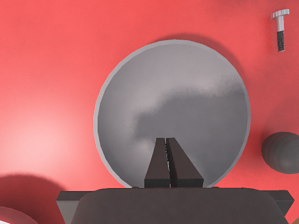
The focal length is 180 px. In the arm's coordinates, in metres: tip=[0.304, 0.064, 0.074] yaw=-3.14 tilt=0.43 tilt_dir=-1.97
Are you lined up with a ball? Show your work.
Ball: at (282, 152)
Spot straight below the gripper: (156, 130)
Gap right in the image: about 0.107 m
Gap up in the image: about -0.018 m
Image right, in the arm's axes = (cos(yaw), sin(yaw)) = (cos(-3.14), sin(-3.14)) = (-1.000, -0.002)
Image up, in the arm's axes = (-sin(yaw), cos(yaw)) = (0.002, -1.000)
Move = gap right * image right + gap up * image up = 0.107 * (-1.000, -0.002) + (-0.018) * (0.002, -1.000) = (-0.107, 0.018) m
Target = tip + move = (0.304, 0.064) + (-0.107, 0.018) = (0.197, 0.082) m
Length of the move = sqrt((-0.107)^2 + 0.018^2) = 0.109 m
Lined up (within 0.02 m)? 0.109 >= 0.02, so no
